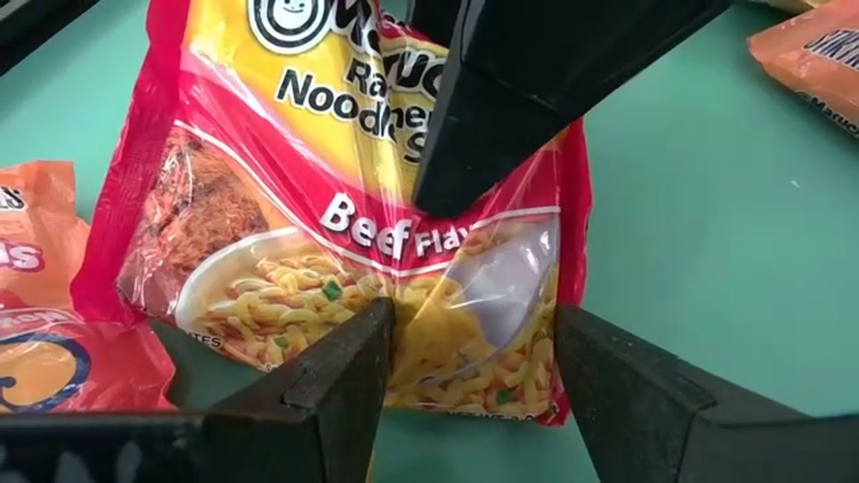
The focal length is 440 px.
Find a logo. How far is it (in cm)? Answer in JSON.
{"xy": [290, 27], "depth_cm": 10.4}
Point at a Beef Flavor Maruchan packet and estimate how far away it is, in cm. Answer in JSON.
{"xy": [261, 228], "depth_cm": 10.3}
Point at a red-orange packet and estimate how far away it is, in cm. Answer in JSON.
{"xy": [807, 48], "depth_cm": 16.0}
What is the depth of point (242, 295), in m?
0.102
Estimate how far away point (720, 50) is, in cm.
18.8
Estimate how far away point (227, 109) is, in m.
0.105
